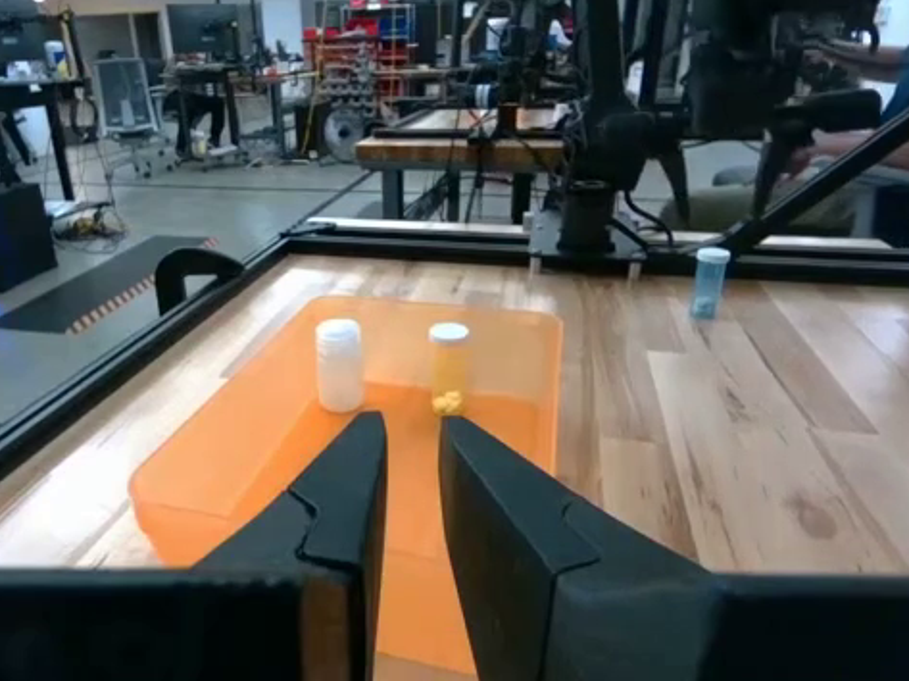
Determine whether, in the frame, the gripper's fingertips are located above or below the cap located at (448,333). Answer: Below
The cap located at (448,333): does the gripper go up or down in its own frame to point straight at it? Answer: Down
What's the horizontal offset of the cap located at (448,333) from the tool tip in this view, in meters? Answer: Right by 0.048 m
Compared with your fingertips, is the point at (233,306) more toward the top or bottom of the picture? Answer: Top
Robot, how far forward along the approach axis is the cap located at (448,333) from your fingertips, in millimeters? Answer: 308 mm
